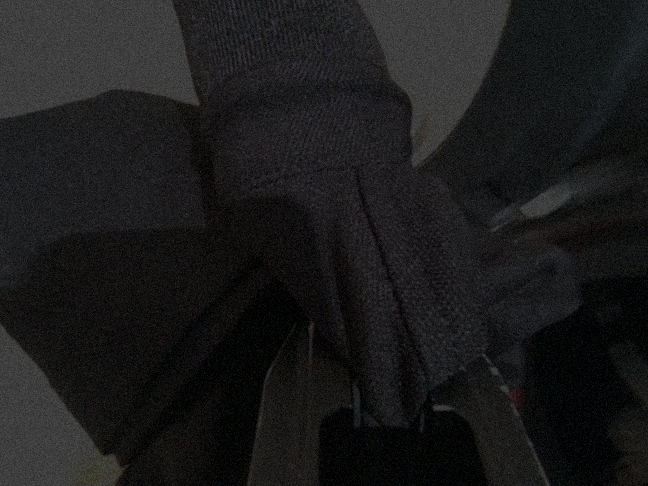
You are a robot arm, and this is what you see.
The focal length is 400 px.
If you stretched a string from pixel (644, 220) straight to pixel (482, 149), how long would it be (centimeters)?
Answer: 10.1
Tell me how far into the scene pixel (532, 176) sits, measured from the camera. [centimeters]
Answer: 22.4
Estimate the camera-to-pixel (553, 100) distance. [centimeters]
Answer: 18.6
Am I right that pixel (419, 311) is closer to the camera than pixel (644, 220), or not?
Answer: Yes.
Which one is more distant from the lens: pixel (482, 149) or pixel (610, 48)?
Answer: pixel (482, 149)
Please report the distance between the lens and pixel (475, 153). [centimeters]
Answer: 22.2
